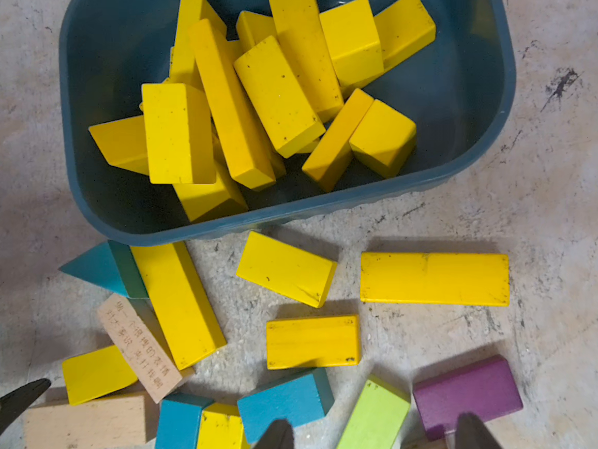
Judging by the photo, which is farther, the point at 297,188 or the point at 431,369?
the point at 297,188

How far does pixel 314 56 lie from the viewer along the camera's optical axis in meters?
0.227

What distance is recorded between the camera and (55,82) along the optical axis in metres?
0.333

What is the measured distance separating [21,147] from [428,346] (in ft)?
1.137

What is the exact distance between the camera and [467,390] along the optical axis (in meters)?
0.184

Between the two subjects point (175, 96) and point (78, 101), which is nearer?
point (175, 96)

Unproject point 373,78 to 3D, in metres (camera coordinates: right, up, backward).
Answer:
(0.053, 0.092, -0.238)

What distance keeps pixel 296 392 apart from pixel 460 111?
0.197 m

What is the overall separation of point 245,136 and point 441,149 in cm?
12.4

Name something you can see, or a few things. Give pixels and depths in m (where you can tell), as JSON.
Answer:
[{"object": "blue tub", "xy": [494, 103]}, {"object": "lime-green block", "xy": [368, 438], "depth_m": 0.198}]

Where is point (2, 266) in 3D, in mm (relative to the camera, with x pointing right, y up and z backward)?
(-221, -32, -319)

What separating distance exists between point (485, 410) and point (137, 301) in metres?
0.240

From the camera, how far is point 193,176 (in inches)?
8.41

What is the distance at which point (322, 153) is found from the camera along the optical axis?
0.217 metres

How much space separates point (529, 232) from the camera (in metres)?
0.199

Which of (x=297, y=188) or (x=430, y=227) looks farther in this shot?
(x=297, y=188)

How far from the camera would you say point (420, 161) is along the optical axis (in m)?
0.225

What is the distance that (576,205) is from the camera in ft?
0.632
